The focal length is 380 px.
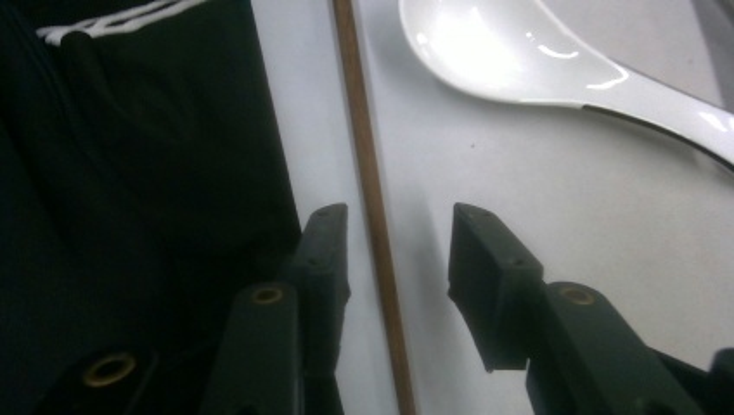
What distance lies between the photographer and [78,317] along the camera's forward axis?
0.13 meters

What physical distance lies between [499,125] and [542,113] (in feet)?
0.05

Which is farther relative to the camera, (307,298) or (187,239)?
(187,239)

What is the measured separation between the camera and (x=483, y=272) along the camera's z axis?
0.257 feet

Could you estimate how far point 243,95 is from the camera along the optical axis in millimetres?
182

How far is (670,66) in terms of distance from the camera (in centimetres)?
12.9

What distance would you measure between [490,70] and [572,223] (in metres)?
0.06

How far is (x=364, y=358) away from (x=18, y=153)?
0.15 m

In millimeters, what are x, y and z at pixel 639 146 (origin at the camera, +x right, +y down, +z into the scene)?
(92, -21, 126)

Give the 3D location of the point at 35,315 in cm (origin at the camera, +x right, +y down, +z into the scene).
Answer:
(-11.4, 3.7, 12.8)

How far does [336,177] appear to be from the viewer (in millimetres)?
128

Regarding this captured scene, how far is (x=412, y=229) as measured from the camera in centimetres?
12.6

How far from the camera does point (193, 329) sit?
0.17m

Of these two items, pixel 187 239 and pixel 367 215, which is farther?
pixel 187 239

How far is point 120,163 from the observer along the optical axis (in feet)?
0.57

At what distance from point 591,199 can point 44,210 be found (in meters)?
0.20

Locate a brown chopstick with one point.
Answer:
(367, 156)

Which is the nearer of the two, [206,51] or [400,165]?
[400,165]
